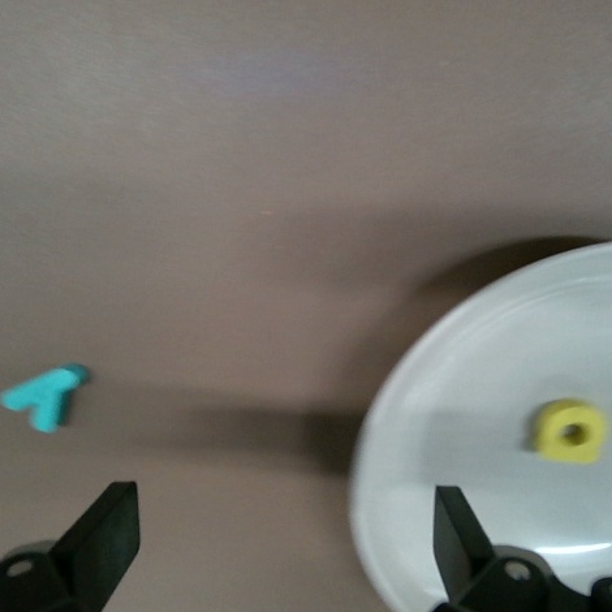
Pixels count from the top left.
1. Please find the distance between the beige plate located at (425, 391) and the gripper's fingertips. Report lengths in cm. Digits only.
6.8
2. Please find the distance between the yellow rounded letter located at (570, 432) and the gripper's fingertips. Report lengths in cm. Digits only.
12.1
